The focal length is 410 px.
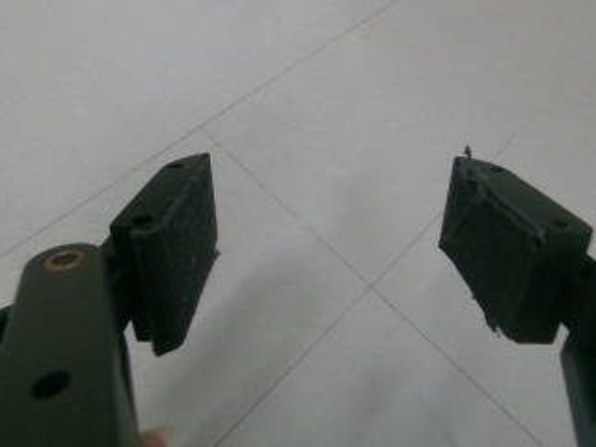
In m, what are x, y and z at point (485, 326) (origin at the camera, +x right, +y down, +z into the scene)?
(0.062, 0.034, 0.133)

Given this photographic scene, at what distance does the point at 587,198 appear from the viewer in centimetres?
15.9

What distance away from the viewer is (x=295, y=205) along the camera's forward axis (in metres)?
0.151

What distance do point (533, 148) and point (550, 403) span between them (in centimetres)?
10.1

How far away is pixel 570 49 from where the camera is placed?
0.199 m

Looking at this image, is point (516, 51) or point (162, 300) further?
point (516, 51)

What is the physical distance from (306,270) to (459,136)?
0.089 meters

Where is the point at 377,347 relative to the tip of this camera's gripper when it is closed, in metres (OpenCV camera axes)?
(0.019, 0.044, 0.021)

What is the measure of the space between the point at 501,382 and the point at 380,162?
0.089 metres

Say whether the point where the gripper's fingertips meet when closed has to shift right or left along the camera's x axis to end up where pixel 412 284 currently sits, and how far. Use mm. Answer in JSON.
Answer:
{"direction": "right", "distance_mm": 33}

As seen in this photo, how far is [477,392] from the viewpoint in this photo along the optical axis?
0.124 meters

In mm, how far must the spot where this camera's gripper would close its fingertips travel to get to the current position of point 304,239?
39

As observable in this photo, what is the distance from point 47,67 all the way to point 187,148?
0.253ft

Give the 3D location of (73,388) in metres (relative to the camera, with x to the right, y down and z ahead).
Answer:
(-0.030, 0.022, 0.053)

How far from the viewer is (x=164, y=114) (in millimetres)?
168

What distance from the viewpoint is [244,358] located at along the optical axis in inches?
4.94

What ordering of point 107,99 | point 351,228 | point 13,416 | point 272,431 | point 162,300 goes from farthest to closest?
point 107,99 > point 351,228 > point 272,431 > point 162,300 > point 13,416

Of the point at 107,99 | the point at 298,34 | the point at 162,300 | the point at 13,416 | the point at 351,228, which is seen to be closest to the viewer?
the point at 13,416

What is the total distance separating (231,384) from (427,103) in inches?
5.50

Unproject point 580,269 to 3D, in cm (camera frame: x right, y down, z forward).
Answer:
(5.4, 0.9, 7.5)

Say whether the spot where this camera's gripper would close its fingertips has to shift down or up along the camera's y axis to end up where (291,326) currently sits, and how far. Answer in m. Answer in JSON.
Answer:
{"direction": "down", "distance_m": 0.038}

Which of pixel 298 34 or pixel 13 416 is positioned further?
pixel 298 34

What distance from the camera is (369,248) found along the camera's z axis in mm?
145

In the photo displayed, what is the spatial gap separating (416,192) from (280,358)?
8.1 centimetres

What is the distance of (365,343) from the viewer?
0.129 metres

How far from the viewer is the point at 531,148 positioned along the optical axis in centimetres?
16.9
